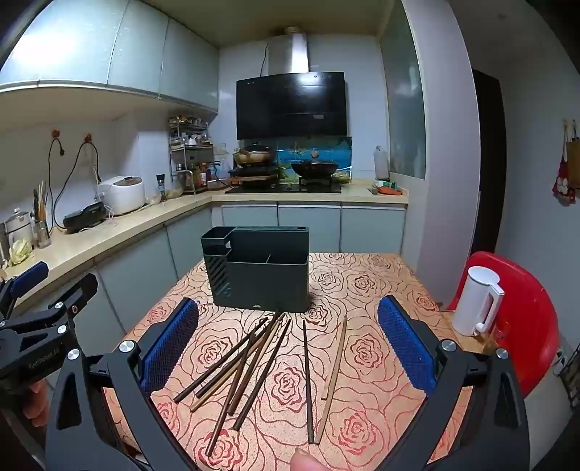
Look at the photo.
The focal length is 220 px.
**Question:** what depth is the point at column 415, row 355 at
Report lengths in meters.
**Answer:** About 0.070 meters

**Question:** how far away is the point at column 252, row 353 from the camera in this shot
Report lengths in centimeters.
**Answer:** About 33.9 centimeters

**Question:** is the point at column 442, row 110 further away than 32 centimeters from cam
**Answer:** Yes

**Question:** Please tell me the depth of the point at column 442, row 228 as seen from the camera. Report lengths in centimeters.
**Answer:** About 87.1 centimeters

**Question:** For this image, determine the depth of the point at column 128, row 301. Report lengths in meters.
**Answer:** About 0.705 meters

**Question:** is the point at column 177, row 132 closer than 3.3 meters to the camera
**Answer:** Yes

